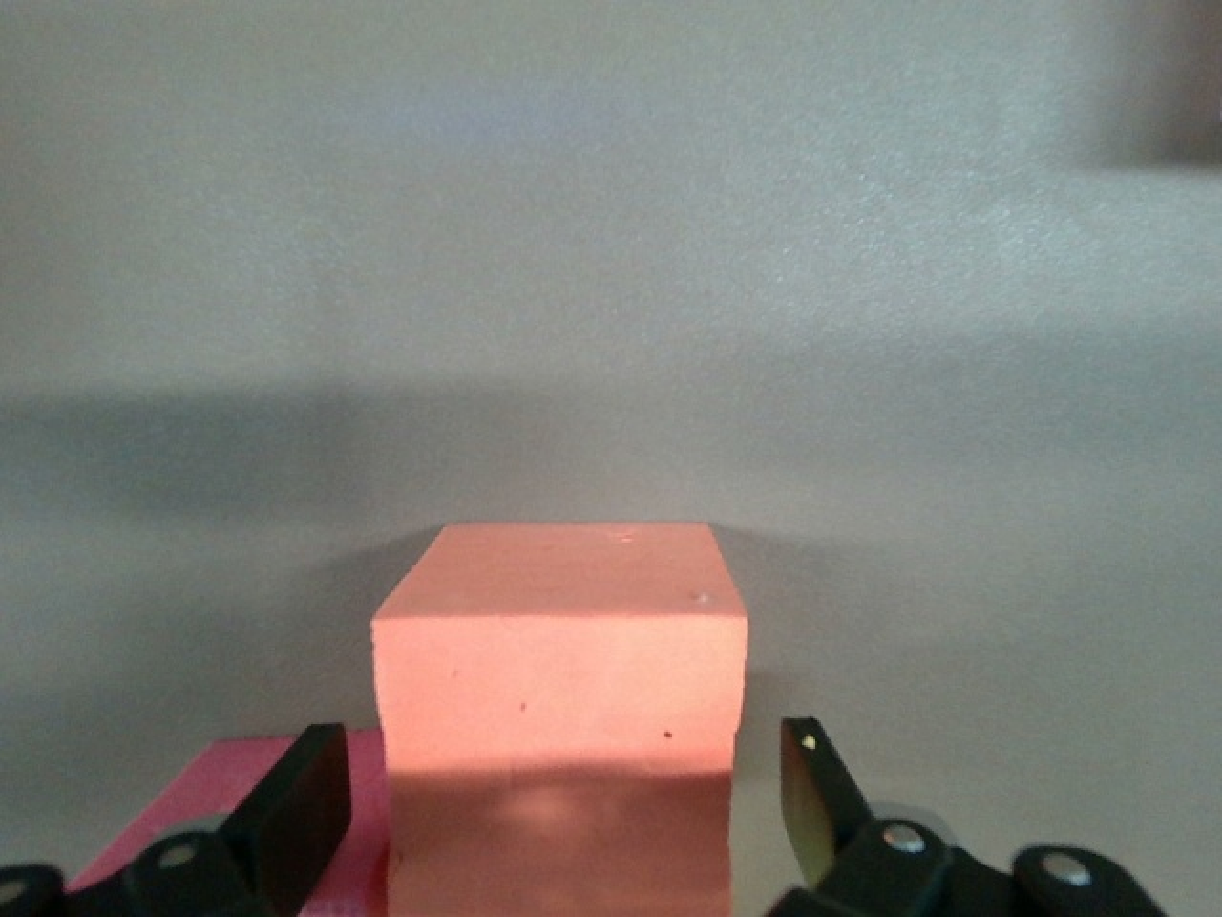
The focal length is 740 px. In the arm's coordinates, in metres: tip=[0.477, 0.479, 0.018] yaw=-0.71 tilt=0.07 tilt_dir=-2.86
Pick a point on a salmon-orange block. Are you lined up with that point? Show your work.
Salmon-orange block: pixel (558, 746)
Spot straight below the gripper: (567, 730)
Error right in the picture ≈ 0.003 m
Error up in the picture ≈ 0.020 m, after correcting for the viewing angle (in raw pixels, the point is below the landing spot)
Picture right, in the arm's axes = (cos(yaw), sin(yaw)) = (cos(-0.71), sin(-0.71)) = (0.758, -0.652)
Picture up, in the arm's axes = (-sin(yaw), cos(yaw)) = (0.652, 0.758)
Move = error right × picture right + error up × picture up = 0.003 × (0.758, -0.652) + 0.020 × (0.652, 0.758) = (0.015, 0.013) m
Goal = tip + move = (0.477, 0.479) + (0.015, 0.013) = (0.492, 0.492) m
Distance to move = √(0.015² + 0.013²) = 0.01985 m
Lined up (within 0.02 m)? 0.01985 < 0.02, so yes
